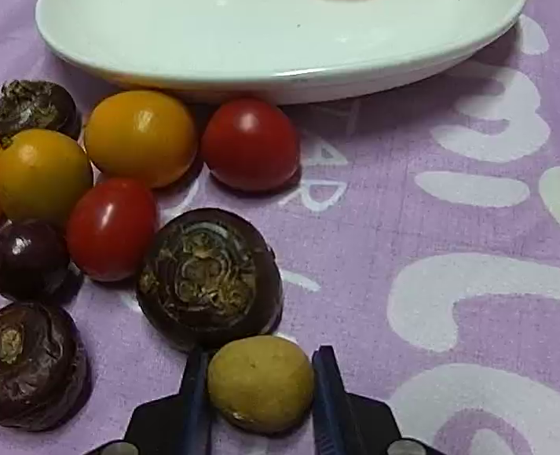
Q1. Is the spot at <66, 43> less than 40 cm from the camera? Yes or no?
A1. Yes

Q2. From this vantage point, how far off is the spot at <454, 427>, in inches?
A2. 4.5 in

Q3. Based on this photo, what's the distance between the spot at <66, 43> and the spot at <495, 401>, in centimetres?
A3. 21.1 cm

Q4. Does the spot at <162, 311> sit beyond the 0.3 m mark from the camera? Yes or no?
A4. No

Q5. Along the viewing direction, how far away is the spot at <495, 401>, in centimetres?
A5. 11.7 cm

